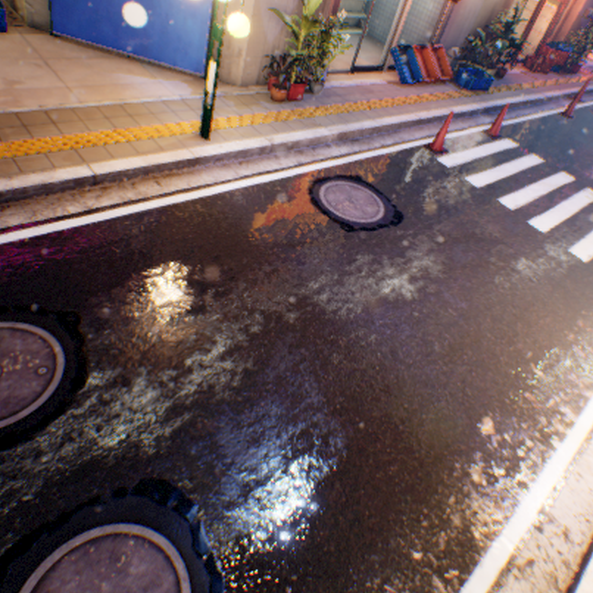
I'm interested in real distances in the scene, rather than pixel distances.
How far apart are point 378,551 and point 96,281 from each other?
360 centimetres

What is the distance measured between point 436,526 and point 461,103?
10203 millimetres

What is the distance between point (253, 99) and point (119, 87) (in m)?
2.25

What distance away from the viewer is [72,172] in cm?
577

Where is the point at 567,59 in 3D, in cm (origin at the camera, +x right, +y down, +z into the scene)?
(1072, -938, 1671)

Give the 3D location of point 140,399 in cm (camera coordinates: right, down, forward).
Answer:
(-130, 83, 428)

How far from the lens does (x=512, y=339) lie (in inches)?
230

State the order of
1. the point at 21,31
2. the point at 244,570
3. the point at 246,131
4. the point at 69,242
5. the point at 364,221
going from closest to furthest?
the point at 244,570
the point at 69,242
the point at 364,221
the point at 246,131
the point at 21,31

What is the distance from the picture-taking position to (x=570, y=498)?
4506 millimetres

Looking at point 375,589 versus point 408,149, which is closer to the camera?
point 375,589

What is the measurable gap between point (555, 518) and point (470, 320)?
7.58 feet

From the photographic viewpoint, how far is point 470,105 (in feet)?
36.7

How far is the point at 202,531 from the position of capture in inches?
146

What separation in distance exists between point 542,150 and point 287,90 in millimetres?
6788

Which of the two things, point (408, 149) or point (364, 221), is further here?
point (408, 149)

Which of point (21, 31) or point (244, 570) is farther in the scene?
point (21, 31)

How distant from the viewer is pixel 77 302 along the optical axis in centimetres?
480

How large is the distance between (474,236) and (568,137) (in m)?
7.43

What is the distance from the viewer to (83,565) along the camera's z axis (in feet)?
11.3

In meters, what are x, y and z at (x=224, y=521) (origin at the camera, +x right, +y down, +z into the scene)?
(-0.51, 1.62, 3.79)

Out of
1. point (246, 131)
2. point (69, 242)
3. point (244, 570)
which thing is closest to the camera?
point (244, 570)

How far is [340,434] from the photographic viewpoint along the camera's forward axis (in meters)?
4.46

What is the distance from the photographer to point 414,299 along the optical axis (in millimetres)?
5937
